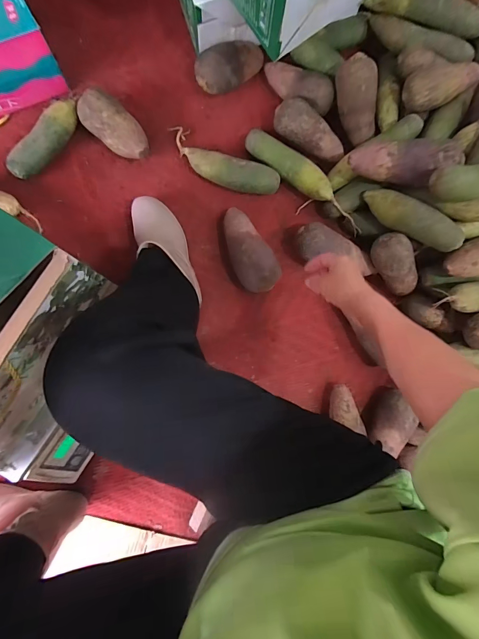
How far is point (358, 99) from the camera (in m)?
0.634
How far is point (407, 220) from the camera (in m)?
0.600
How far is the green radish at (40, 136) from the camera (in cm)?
62.4
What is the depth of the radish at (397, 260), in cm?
67.3
